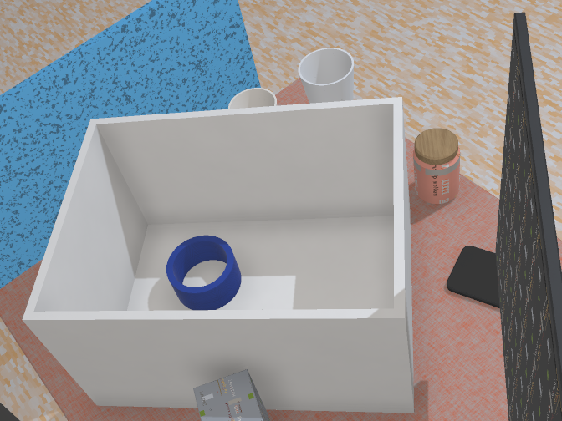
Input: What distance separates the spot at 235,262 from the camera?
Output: The camera is 100.6 centimeters from the spot at 235,262.
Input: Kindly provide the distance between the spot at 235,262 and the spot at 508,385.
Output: It's about 42.2 centimeters.
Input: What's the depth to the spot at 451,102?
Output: Looks like 210.2 centimeters.
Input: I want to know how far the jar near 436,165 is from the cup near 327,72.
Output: approx 26.7 centimeters
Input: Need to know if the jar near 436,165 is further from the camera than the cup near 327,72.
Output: no
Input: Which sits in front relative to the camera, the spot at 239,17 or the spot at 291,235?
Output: The spot at 291,235 is closer.
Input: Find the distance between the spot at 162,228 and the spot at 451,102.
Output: Roughly 122.8 centimeters.
